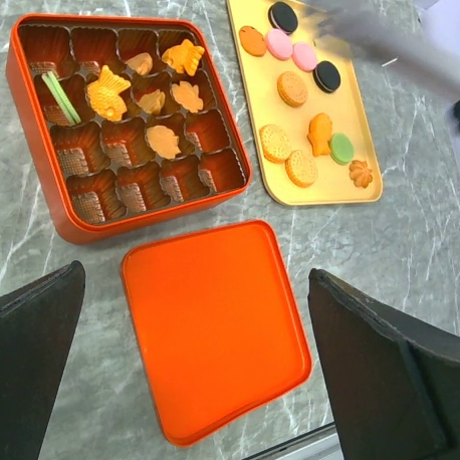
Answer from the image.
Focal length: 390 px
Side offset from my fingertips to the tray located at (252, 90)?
2.1 in to the right
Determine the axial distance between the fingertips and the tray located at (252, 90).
14.6 in
